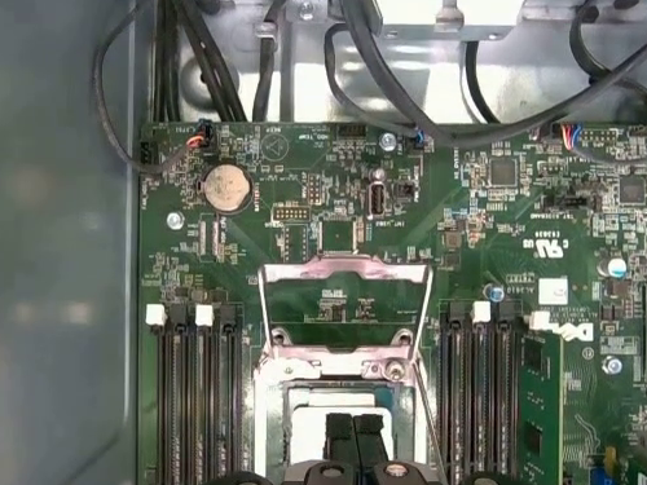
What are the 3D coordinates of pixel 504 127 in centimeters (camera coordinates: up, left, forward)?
(5.0, -7.8, 22.0)

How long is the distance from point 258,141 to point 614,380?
0.19 meters

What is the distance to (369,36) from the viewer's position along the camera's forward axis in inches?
6.37

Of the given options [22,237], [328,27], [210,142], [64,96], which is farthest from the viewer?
[328,27]

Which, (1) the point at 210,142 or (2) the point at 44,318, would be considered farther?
(1) the point at 210,142

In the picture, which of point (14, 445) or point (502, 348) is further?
point (502, 348)

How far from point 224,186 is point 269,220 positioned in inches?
0.97

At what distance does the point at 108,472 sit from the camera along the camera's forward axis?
7.98 inches

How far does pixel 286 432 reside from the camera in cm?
22.5

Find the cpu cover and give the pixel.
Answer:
(348, 267)

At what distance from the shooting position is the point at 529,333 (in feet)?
0.70

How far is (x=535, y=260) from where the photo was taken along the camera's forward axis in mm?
228

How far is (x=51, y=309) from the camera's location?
15.8 centimetres

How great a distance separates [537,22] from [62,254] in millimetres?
230

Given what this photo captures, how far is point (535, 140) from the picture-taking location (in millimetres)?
229

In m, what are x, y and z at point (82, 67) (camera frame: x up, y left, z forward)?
(0.061, 0.084, 0.176)

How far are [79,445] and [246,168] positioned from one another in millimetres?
126

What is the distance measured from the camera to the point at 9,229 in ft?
0.43
